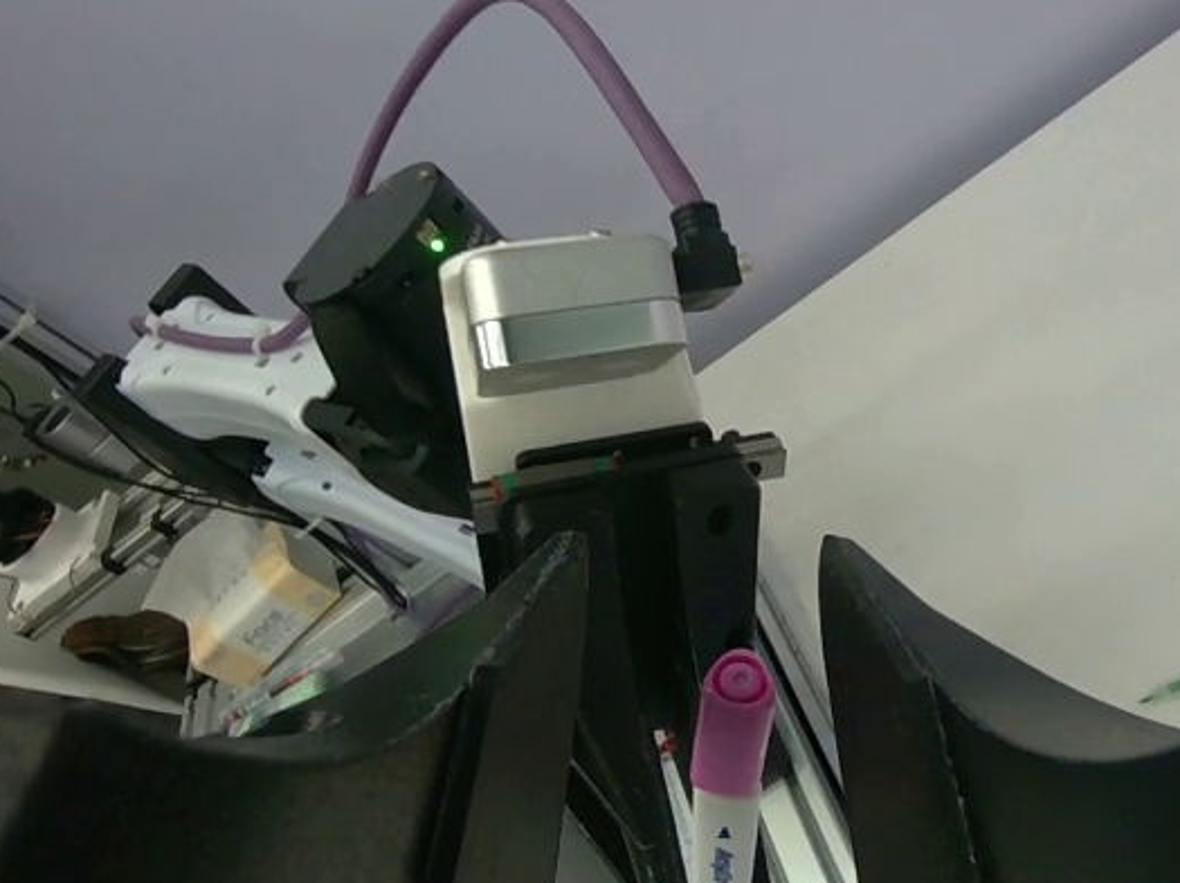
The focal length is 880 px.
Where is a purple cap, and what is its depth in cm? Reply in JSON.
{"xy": [736, 699], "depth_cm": 14.3}
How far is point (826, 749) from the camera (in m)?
0.538
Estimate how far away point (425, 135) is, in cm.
64.3
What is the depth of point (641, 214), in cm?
73.6
